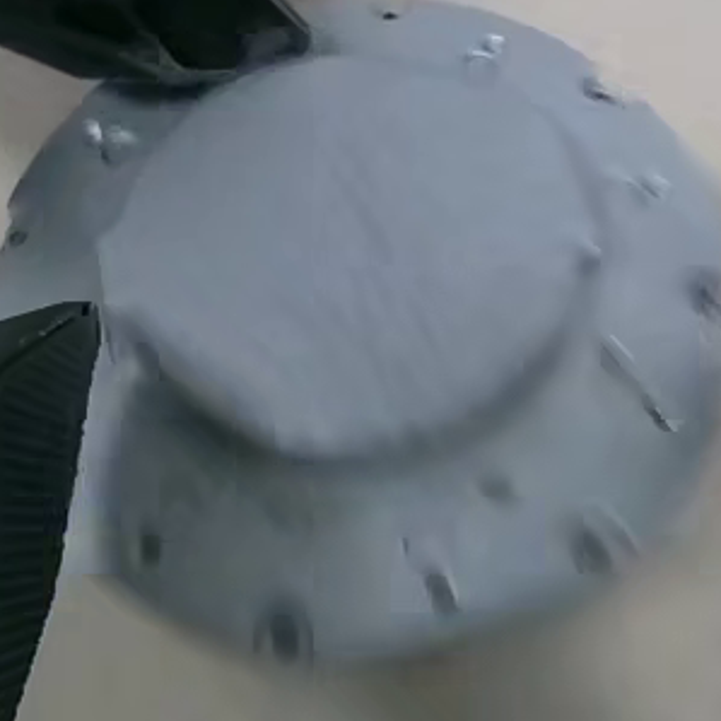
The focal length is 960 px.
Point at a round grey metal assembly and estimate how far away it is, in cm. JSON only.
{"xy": [406, 273], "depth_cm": 11.0}
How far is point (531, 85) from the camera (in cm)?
13.1
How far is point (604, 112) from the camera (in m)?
0.12
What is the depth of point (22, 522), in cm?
7.8
